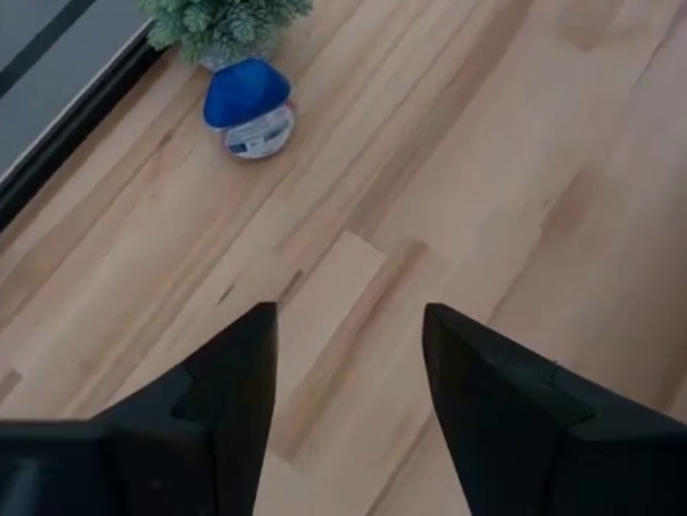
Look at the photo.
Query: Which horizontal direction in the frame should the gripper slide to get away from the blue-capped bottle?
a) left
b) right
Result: b
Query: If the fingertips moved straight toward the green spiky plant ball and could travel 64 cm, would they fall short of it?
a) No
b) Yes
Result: a
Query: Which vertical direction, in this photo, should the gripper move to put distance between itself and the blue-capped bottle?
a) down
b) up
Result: a
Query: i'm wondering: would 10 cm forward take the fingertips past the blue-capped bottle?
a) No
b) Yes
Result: a
